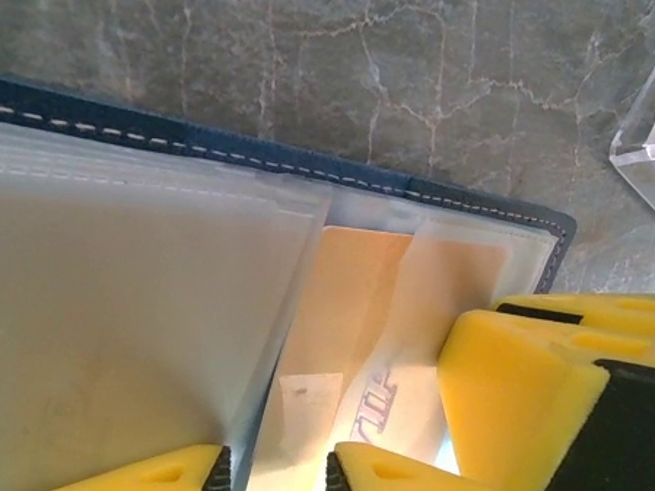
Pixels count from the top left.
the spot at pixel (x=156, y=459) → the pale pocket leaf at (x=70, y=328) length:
2.6 centimetres
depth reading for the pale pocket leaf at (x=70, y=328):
6.5 centimetres
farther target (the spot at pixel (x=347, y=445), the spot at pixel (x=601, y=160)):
the spot at pixel (x=601, y=160)
